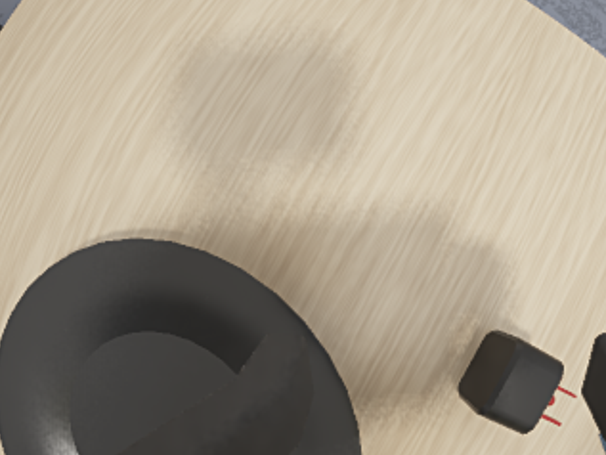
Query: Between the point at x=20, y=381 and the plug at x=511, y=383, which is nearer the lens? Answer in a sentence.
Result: It looks like the plug at x=511, y=383 is nearer.
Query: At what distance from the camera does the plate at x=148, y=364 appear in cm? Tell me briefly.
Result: Approximately 16.4 centimeters.
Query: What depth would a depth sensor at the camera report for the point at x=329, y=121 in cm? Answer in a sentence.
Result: It's roughly 17.3 centimeters from the lens.
